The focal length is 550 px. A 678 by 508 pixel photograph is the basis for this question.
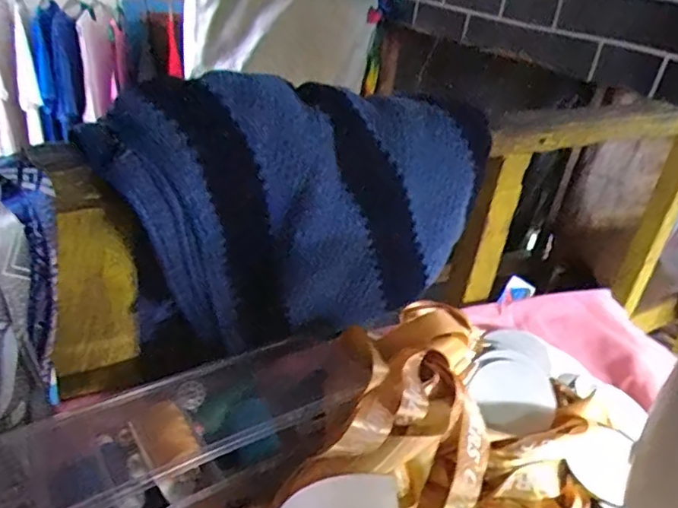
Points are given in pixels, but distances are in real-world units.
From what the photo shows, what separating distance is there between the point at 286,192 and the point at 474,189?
19.4 cm

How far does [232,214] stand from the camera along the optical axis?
408 mm

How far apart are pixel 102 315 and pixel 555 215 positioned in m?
1.970

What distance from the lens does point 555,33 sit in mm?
908

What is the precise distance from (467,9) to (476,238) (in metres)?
0.619

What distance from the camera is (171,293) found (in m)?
0.437

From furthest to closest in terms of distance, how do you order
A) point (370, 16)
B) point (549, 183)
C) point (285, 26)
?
point (549, 183), point (370, 16), point (285, 26)

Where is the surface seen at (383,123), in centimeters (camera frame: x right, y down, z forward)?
(3.7, -10.9, 46.5)

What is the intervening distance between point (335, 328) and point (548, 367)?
8.97 inches

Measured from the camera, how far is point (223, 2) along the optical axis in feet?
3.470

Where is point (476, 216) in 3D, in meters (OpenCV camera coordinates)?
(0.153, -0.042, 0.616)

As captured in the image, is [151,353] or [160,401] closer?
[160,401]

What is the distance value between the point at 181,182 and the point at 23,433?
7.94 inches

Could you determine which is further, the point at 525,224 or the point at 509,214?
the point at 525,224

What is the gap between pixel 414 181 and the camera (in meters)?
0.461

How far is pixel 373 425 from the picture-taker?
1.272ft

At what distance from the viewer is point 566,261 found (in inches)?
85.40

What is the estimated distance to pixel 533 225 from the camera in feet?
7.141

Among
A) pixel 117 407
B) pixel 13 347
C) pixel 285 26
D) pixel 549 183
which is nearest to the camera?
pixel 13 347

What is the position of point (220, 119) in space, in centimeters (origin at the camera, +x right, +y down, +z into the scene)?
(-7.9, -9.0, 37.0)

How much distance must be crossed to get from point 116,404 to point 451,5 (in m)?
0.969

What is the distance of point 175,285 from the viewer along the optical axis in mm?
430

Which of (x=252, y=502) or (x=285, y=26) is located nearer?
(x=252, y=502)
